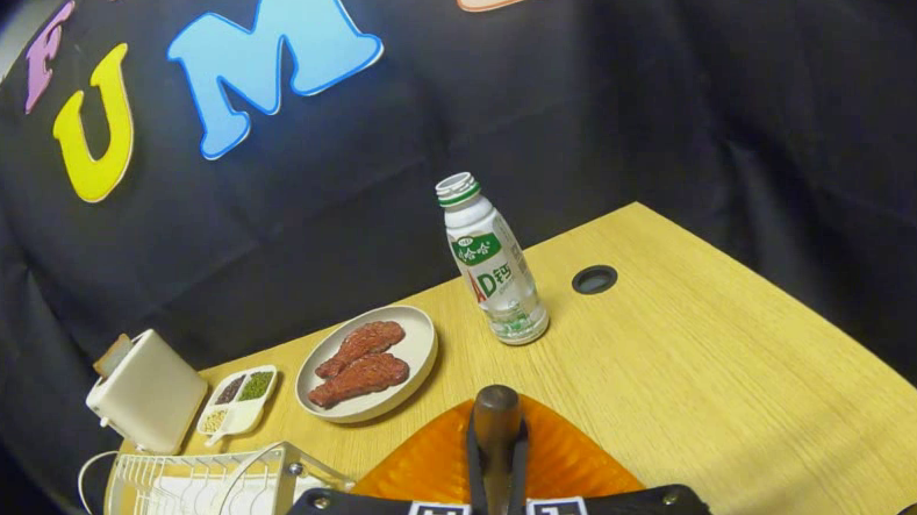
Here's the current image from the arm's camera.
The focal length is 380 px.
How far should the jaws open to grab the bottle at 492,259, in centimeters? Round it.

~6 centimeters

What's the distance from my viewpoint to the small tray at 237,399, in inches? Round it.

~17 inches

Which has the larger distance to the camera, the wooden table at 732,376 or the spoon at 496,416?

the wooden table

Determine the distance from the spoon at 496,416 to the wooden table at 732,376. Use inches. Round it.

~9 inches

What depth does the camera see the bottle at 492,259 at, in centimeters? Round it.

~33 centimeters

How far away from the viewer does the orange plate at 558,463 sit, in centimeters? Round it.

~9 centimeters

